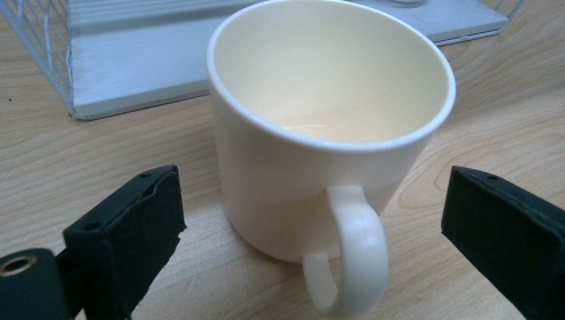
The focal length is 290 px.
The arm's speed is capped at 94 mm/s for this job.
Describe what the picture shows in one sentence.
A cream mug stands on a light wood-grain surface between two dark gripper fingers, with a pale rack-like object behind it.

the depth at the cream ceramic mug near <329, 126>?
Roughly 16 centimetres.

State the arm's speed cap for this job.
94 mm/s

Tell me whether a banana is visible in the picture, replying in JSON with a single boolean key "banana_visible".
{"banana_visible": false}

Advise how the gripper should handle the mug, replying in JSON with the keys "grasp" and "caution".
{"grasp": "close the fingers gently on opposite sides of the mug's body", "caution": "keep it upright and avoid squeezing hard or knocking it, as it may chip or break"}

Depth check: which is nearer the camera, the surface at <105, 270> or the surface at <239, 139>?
The surface at <105, 270>.

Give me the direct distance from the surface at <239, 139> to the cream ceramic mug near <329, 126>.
Roughly 9 centimetres.

